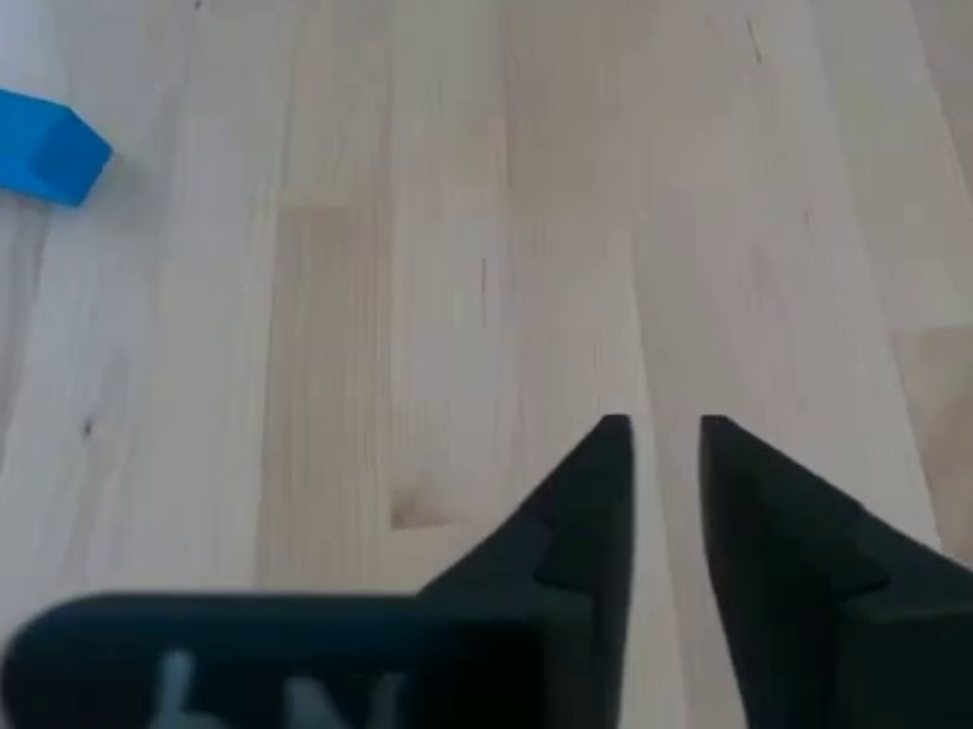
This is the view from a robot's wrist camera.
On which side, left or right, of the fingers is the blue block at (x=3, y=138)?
Left
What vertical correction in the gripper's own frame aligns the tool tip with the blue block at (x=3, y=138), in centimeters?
Up: 3.3 centimeters
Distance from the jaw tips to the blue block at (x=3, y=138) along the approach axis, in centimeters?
Approx. 17.9 centimeters
